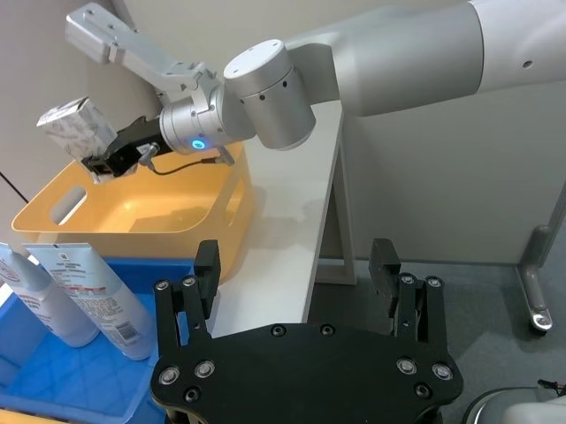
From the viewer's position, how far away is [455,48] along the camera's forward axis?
266mm

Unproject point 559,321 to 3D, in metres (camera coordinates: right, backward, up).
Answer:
(0.818, -1.017, -0.322)

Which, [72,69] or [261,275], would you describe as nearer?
[261,275]

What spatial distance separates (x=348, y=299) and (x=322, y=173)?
68.1 cm

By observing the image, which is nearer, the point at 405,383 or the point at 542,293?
the point at 405,383

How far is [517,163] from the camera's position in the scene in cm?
82.6

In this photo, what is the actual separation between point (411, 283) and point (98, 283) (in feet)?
0.946

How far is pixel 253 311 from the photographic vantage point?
43.8cm

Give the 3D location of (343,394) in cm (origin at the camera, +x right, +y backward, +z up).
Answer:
(1.7, -9.7, -5.1)

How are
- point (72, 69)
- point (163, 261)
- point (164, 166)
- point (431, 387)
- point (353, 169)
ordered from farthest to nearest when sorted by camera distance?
point (353, 169) → point (72, 69) → point (164, 166) → point (163, 261) → point (431, 387)

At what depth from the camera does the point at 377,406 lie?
94 mm

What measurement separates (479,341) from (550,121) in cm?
63.5

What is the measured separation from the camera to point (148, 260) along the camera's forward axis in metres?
0.429

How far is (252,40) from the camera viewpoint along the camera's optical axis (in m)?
0.751

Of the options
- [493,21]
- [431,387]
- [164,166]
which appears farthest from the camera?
[164,166]

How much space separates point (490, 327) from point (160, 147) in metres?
1.088

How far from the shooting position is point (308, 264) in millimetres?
478

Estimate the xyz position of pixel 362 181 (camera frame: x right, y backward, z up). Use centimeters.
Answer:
(21.7, -94.7, 8.4)

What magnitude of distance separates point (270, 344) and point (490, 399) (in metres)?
1.038

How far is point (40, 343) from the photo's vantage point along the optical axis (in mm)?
454

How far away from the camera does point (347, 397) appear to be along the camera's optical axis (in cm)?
9.6

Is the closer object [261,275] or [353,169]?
[261,275]

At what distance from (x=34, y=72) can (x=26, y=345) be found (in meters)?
0.450
